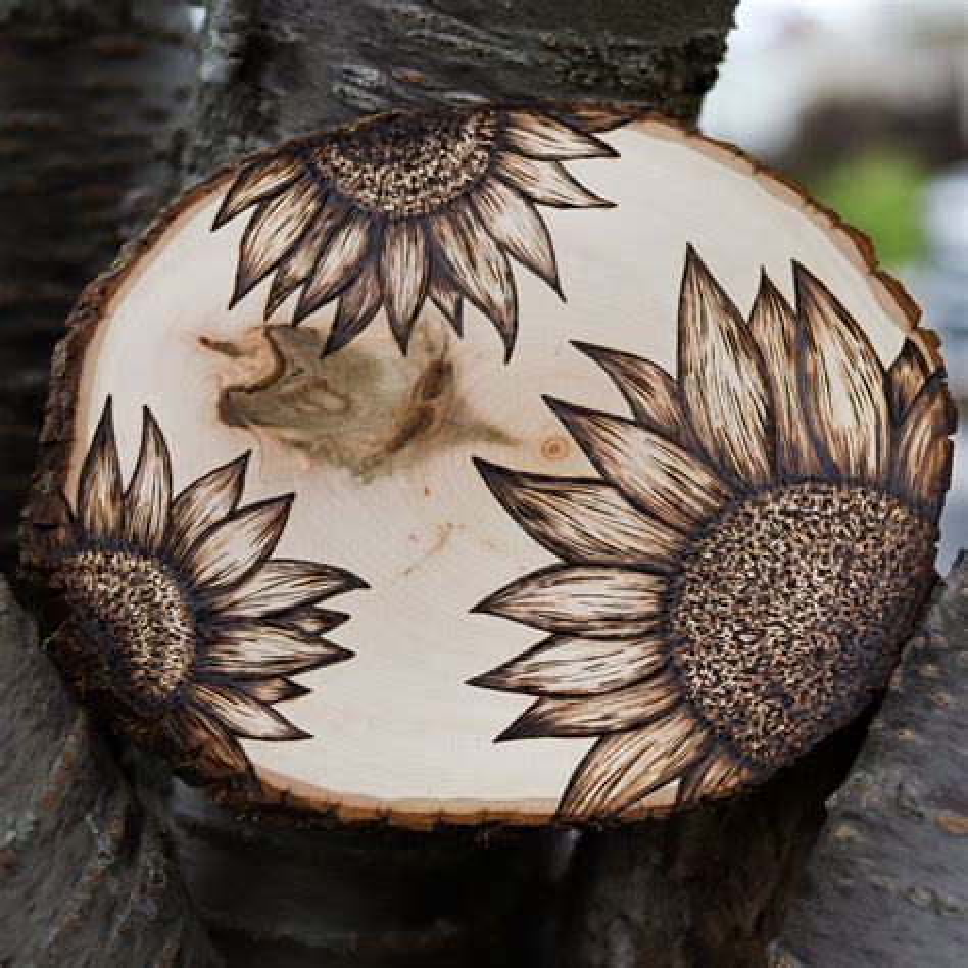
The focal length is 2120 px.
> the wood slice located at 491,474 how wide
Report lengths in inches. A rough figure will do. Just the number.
11
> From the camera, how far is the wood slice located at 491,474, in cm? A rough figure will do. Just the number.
64
